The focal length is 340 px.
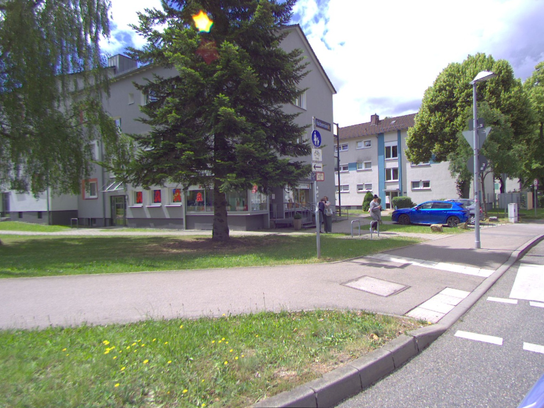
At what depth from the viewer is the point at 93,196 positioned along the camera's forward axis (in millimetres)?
25840

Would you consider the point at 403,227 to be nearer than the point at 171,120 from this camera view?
No

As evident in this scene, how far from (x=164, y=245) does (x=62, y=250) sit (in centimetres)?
323

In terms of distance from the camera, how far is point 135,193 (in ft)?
76.4

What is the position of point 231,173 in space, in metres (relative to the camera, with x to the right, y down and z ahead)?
(-1.06, -0.78, 9.06)

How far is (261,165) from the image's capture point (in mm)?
10013

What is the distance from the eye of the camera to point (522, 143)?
22.4 meters

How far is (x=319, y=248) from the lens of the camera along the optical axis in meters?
9.71

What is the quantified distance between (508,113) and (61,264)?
30544 mm

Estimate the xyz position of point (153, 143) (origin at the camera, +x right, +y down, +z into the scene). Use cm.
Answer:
(-350, -171, 1019)

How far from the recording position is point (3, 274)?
6.92 metres

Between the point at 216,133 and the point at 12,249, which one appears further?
the point at 12,249

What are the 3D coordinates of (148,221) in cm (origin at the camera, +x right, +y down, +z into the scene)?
(-781, 106, 2188)

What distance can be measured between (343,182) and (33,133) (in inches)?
1438

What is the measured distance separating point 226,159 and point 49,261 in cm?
531

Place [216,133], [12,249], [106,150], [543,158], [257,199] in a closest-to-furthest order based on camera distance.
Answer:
[216,133], [12,249], [106,150], [257,199], [543,158]

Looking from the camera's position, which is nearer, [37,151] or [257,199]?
[37,151]

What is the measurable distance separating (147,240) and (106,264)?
6436mm

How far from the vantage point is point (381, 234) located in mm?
14325

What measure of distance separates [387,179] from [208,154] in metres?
33.5

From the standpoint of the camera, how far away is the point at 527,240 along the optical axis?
11589 millimetres

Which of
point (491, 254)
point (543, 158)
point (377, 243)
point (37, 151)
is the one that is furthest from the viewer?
point (543, 158)

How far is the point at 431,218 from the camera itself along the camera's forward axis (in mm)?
18799
